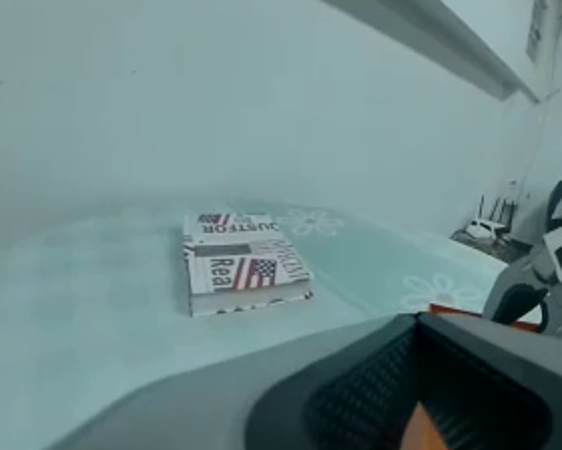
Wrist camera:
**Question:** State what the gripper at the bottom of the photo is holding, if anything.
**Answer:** Nothing that can be seen

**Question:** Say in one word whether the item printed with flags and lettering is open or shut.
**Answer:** Shut

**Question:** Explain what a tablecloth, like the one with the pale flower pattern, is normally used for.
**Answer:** It is used to cover and protect a table.

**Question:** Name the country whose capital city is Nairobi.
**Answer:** Nairobi is the capital of Kenya.

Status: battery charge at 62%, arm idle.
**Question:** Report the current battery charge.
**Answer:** 62%

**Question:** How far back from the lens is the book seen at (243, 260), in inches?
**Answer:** ~18.8 inches.

